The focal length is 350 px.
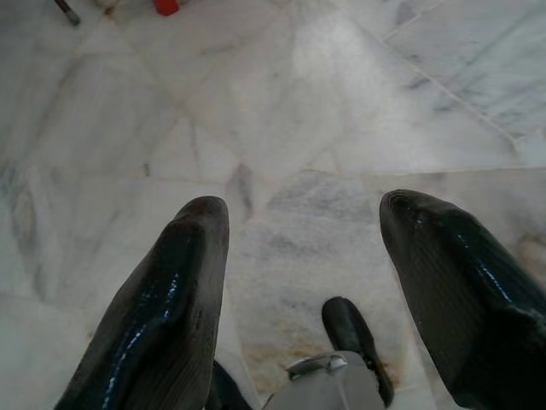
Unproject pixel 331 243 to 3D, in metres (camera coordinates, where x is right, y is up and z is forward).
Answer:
(0.111, -0.080, 0.664)

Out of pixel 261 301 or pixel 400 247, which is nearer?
pixel 400 247

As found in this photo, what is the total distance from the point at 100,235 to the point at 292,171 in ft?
1.595

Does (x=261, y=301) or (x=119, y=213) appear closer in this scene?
(x=261, y=301)

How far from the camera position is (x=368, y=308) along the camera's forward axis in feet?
2.064

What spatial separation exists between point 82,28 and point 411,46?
0.830 meters

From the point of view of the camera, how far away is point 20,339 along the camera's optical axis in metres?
0.840

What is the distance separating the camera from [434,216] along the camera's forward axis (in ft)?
0.237

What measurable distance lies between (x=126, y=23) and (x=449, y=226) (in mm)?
1026

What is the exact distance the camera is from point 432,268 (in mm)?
71

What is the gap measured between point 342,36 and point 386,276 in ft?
1.672

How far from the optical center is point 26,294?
84.8 centimetres

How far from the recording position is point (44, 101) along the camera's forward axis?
90.6cm

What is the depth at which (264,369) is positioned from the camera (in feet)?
2.154

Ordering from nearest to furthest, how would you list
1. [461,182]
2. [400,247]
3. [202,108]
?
1. [400,247]
2. [461,182]
3. [202,108]

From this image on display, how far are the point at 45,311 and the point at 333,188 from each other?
745 mm

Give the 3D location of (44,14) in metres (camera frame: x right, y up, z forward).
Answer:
(-0.631, 0.513, 0.949)

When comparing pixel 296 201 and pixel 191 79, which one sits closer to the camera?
pixel 296 201

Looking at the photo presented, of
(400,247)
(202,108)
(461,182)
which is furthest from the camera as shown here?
(202,108)

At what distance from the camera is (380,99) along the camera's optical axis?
0.694 metres

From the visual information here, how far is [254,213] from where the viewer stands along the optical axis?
71.4 centimetres

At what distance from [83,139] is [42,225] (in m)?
0.237

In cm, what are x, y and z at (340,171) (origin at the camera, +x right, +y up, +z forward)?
(13.3, 5.9, 68.4)
